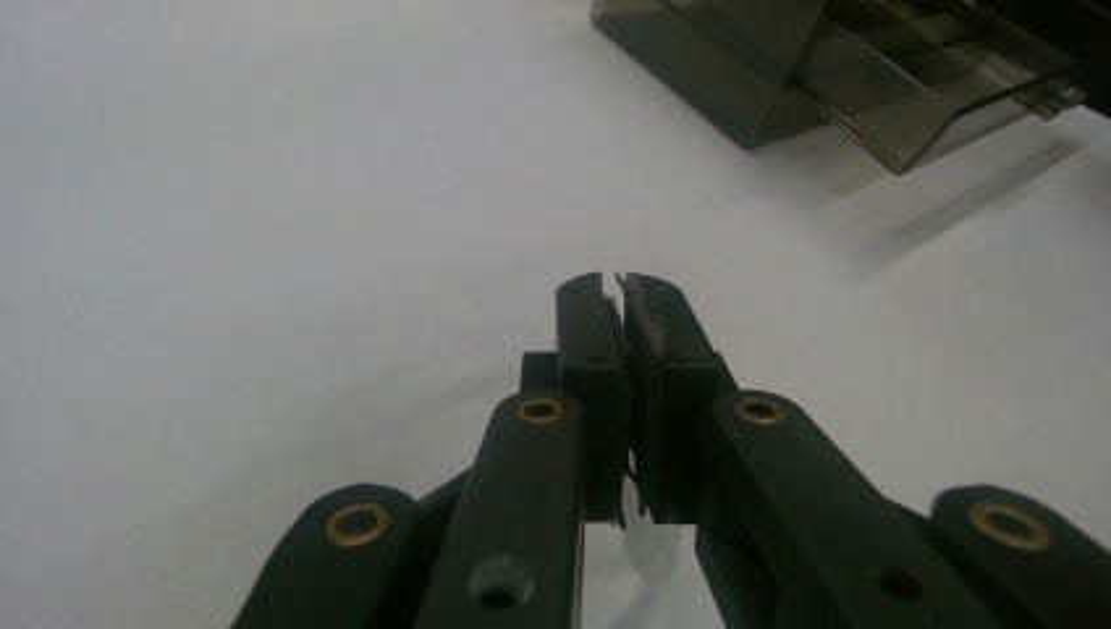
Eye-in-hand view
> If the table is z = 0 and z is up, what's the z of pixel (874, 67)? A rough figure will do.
62 millimetres
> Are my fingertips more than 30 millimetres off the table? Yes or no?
Yes
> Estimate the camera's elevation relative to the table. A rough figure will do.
148 millimetres
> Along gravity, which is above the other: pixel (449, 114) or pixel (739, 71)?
Pixel (739, 71)
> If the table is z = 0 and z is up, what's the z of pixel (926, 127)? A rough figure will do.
55 millimetres
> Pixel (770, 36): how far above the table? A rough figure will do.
53 millimetres
